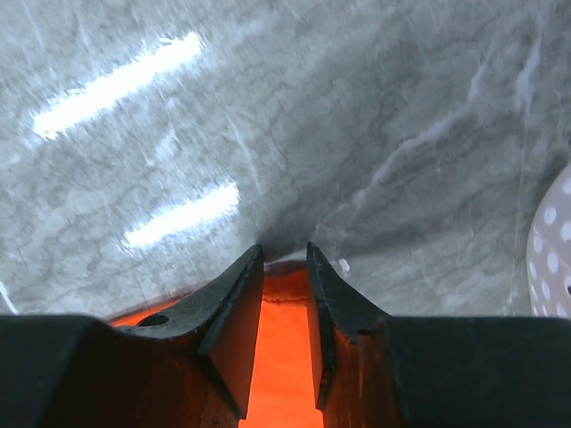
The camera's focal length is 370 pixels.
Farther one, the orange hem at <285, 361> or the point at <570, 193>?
the orange hem at <285, 361>
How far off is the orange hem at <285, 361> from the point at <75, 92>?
around 147mm
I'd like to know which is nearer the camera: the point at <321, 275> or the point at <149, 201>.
the point at <321, 275>
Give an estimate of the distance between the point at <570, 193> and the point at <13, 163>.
around 192mm
